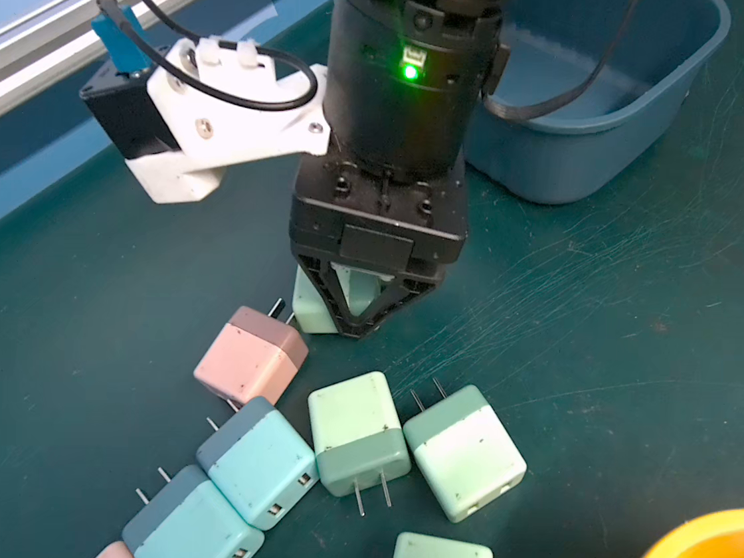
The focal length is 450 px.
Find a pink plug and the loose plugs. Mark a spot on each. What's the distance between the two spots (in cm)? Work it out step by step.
Pink plug: at (251, 357), depth ~ 22.1 cm
Loose plugs: at (357, 430), depth ~ 19.9 cm
Gap across the image ~ 6.3 cm
Depth gap = 22.1 - 19.9 = 2.2 cm
Distance = sqrt(gap across the image**2 + depth gap**2) = sqrt(6.3**2 + 2.2**2) = 6.7 cm
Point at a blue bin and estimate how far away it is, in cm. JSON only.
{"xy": [566, 155], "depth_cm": 24.3}
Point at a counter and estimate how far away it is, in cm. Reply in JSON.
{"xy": [686, 327], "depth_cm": 23.4}
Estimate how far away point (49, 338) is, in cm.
27.2
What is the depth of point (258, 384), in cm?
21.6
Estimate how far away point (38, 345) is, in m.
0.271
